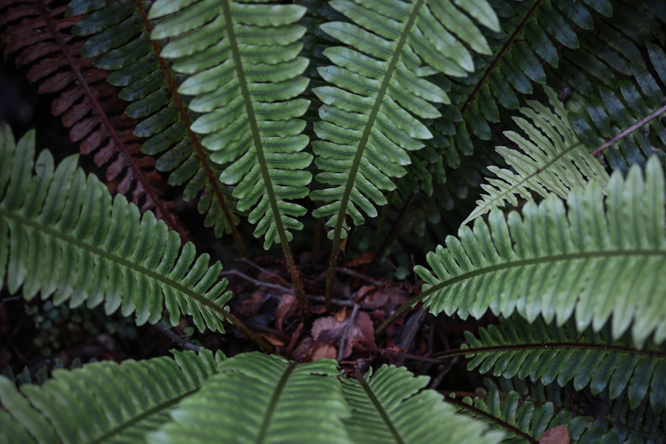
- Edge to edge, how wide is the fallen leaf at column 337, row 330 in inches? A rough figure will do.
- approximately 2 inches
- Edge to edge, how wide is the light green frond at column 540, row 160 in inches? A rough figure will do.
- approximately 4 inches
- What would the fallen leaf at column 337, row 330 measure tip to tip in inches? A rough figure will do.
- approximately 3 inches
